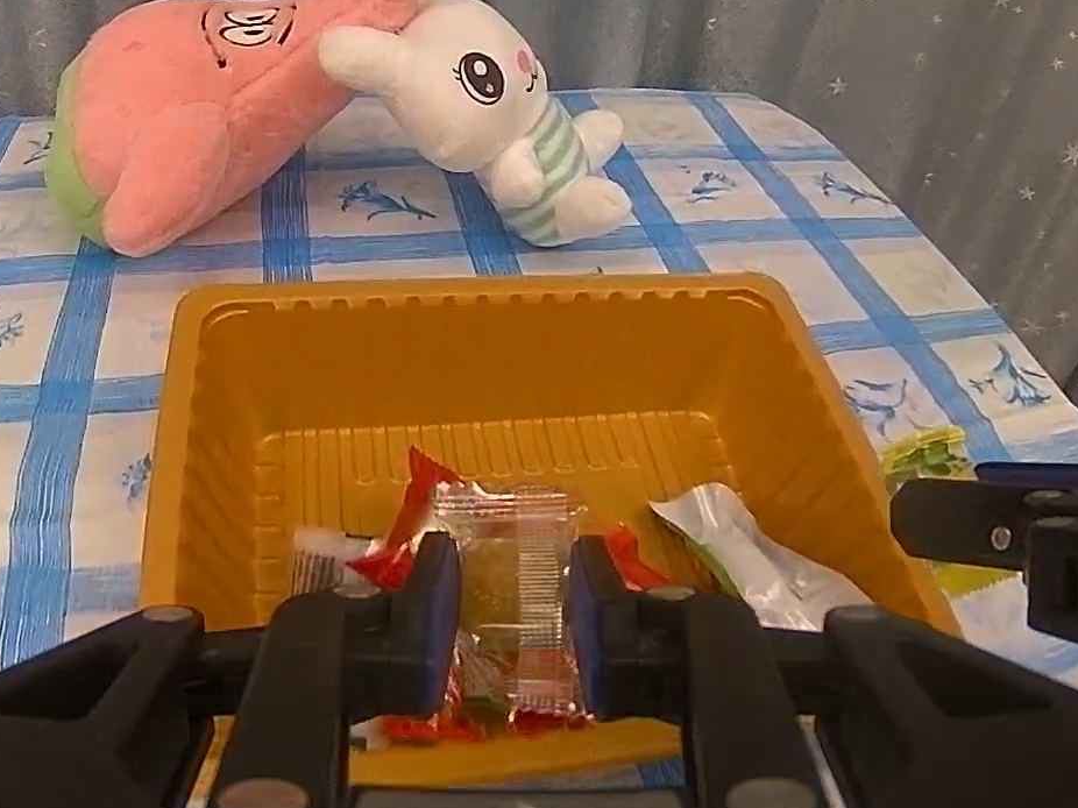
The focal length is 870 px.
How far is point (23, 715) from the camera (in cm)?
7.1
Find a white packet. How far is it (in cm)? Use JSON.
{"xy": [789, 590], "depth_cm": 30.8}
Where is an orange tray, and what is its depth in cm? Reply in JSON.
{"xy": [615, 390], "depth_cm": 40.2}
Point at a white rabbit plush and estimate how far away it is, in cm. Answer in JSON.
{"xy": [460, 80], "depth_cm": 42.7}
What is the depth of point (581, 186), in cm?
47.6
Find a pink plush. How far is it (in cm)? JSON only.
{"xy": [194, 97], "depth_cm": 41.8}
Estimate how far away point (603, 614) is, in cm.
10.4
